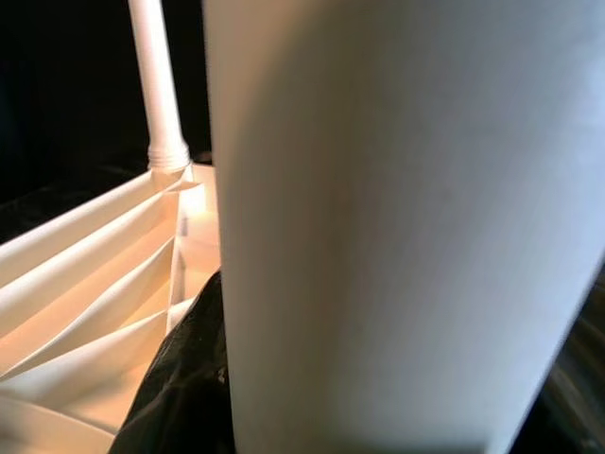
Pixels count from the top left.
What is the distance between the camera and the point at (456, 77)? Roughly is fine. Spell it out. Forty millimetres
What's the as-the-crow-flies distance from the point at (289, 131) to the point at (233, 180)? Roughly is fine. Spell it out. Twelve millimetres
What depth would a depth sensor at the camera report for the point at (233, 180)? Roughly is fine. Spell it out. Fifty-three millimetres
